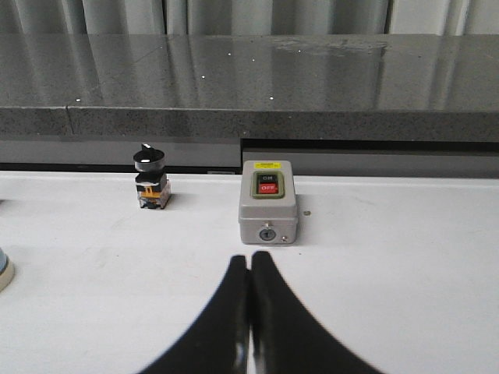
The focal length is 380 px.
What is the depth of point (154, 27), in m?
1.04
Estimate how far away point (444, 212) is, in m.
0.45
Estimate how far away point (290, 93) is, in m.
0.54
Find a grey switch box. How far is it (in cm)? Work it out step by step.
Location: (267, 201)
Opposite edges: (239, 202), (297, 202)
Apparent size = 297 - 239 = 58 px
Actual size ≈ 5.7 cm
Distance = focal length · actual size / apparent size = 380 · 5.7 / 58 = 37.3 cm
